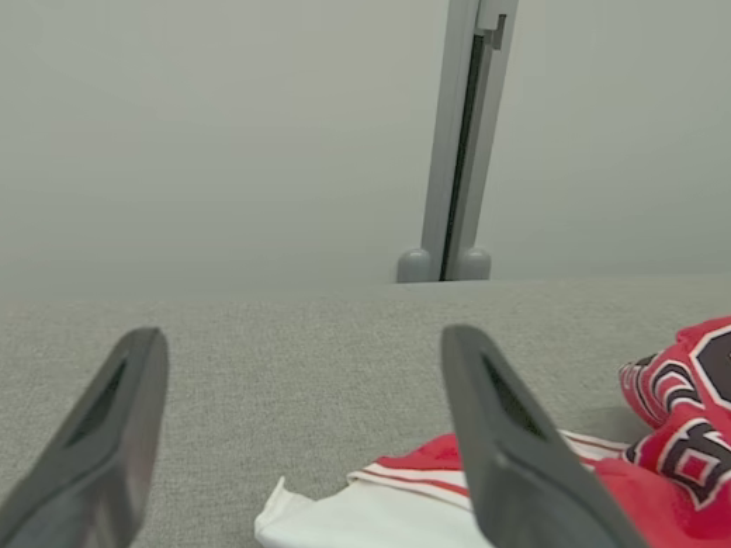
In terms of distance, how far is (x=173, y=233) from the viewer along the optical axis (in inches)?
30.61

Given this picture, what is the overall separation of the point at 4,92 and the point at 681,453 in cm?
67.9

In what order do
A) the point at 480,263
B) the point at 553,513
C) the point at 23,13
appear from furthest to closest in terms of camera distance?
the point at 480,263 → the point at 23,13 → the point at 553,513

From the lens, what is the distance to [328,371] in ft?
1.253

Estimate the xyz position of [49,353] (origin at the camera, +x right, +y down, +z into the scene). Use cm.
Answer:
(-18.5, 4.7, 39.2)

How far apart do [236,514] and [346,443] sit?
6.5 cm

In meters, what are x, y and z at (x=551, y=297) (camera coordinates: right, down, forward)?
(0.128, 0.017, 0.488)

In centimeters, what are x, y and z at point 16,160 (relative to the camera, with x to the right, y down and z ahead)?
(-36.7, -11.9, 70.6)

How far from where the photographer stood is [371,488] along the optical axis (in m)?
0.271

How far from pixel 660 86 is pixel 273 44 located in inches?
16.87

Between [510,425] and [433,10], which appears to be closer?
[510,425]

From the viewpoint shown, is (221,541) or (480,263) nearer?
(221,541)

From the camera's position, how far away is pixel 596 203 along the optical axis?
0.853 m

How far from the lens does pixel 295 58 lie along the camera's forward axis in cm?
71.0

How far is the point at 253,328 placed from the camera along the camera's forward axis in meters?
0.430

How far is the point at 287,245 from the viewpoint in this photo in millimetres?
811

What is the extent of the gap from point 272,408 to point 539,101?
21.84 inches

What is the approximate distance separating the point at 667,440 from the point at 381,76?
0.555 m

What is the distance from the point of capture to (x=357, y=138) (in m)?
0.764

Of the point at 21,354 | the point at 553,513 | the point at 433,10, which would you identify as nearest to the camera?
the point at 553,513

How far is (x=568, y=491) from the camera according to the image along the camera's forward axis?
7.5cm

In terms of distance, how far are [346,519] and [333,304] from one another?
0.754 feet

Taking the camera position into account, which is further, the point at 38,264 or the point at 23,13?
the point at 38,264
